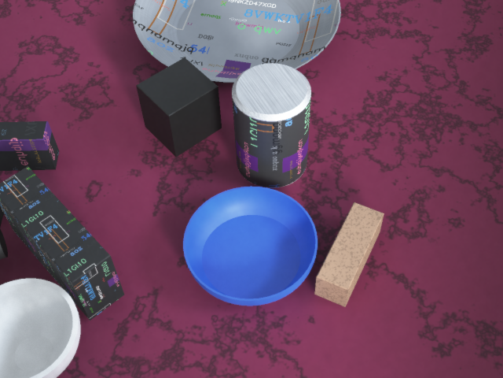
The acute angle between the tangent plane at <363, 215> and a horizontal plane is 0 degrees.
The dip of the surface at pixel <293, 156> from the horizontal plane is 90 degrees.
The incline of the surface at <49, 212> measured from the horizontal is 0 degrees.
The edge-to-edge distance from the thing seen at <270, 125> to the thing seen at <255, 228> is 19 mm.
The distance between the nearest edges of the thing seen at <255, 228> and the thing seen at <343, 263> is 9 mm.
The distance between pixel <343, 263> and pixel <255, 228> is 104 mm.
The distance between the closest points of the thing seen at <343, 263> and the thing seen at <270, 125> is 71 mm.
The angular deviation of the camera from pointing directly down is 36 degrees.
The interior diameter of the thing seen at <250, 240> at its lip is 120 mm.
